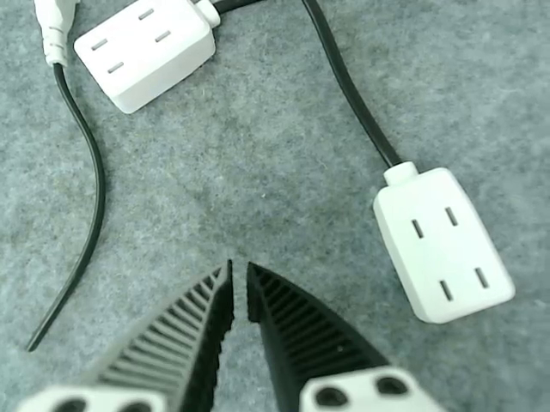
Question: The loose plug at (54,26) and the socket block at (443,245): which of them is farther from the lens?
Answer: That would be the loose plug.

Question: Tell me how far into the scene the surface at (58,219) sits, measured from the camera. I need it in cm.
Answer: The surface at (58,219) sits about 17.1 centimeters away.

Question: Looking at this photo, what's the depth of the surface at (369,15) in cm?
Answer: 18.1 centimeters or so.

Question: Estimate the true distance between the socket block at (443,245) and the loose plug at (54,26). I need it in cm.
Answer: Just about 18.6 centimeters.

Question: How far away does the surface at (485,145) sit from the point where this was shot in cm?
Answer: Its depth is about 16.3 centimeters.

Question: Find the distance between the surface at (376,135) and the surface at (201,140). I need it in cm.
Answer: About 7.6 centimeters.

